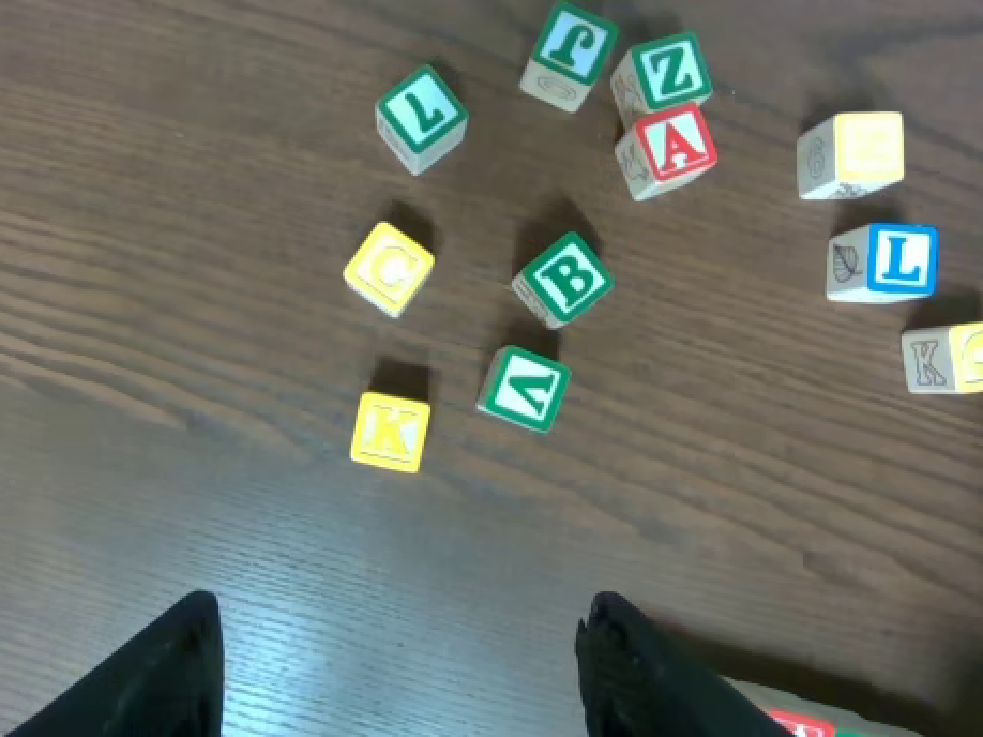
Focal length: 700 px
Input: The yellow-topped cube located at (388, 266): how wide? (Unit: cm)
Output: I'd estimate 3.0 cm.
